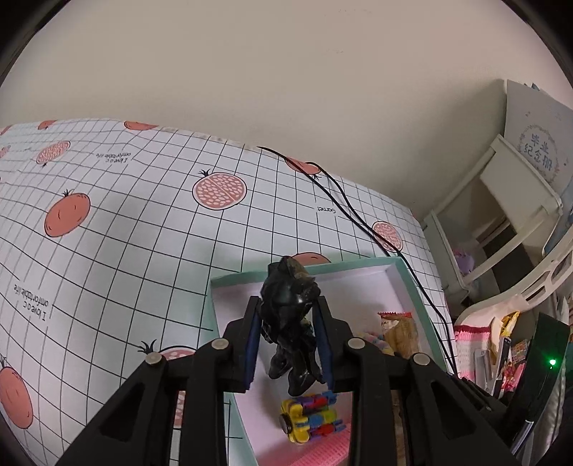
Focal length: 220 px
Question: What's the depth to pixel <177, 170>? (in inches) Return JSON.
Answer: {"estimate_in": 10}

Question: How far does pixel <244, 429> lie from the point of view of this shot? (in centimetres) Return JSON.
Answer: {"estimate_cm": 10}

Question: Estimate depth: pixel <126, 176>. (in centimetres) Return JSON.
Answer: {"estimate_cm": 21}

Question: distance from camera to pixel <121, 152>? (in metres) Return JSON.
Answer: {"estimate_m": 0.22}

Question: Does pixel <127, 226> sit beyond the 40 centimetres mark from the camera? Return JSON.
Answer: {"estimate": false}

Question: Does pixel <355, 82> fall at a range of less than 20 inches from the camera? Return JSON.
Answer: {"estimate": true}

